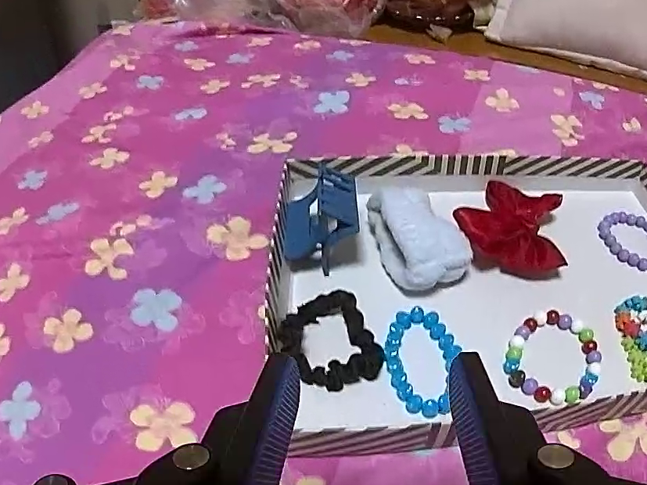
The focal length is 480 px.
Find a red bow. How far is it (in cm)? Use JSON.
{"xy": [503, 234], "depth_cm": 32.8}
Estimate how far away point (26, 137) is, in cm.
48.3
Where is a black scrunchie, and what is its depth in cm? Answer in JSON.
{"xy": [364, 364], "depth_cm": 26.9}
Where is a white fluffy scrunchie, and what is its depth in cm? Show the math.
Pixel: (425, 251)
Endpoints: (379, 248), (454, 223)
Size in pixels = √((454 - 379)² + (248 - 223)²) = 79 px
True size ≈ 5.4 cm
Depth = focal length · true size / size in pixels = 480 · 5.4 / 79 = 32.8 cm
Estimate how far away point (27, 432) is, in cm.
22.6
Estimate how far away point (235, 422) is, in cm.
8.8
